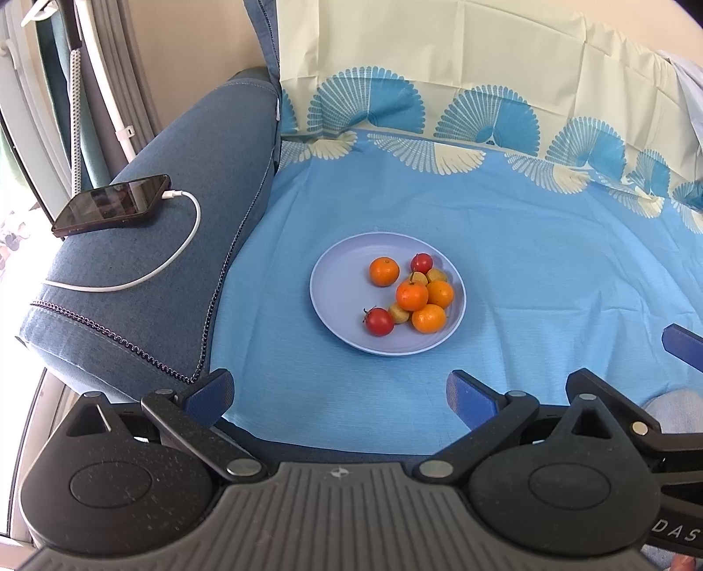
(1) Quick check: how far is the point at (167, 101) from the point at (135, 115)?
A: 13 centimetres B: 26 centimetres
Solution: A
(2) Quick check: how far is the point at (612, 284) from the point at (385, 555)?
A: 59 centimetres B: 262 centimetres C: 28 centimetres D: 125 centimetres
Solution: A
(3) Quick check: how far is the point at (125, 154) from the point at (559, 251)?
A: 203 centimetres B: 142 centimetres C: 291 centimetres D: 99 centimetres
Solution: D
(4) Where along the depth axis is the point at (135, 115), counting from the camera?
A: 130 centimetres B: 72 centimetres C: 40 centimetres
Solution: B
